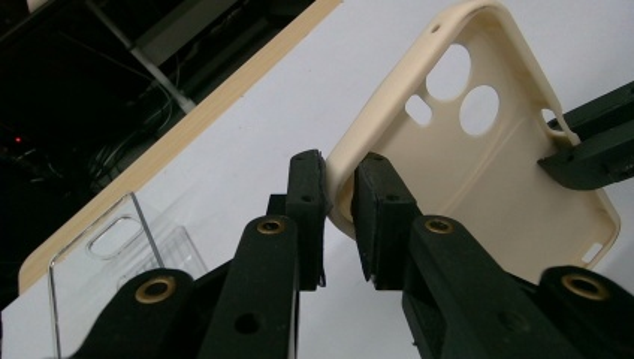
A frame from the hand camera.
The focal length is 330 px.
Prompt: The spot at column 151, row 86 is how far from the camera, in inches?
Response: About 69.4 in.

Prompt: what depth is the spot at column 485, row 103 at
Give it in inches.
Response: 11.5 in from the camera.

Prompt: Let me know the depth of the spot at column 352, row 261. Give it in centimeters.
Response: Maybe 26.3 cm.

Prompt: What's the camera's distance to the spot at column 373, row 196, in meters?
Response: It's about 0.084 m away.

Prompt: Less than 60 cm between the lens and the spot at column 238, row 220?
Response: yes

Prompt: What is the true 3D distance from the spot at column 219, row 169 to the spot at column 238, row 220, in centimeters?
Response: About 8.2 cm, straight-line.

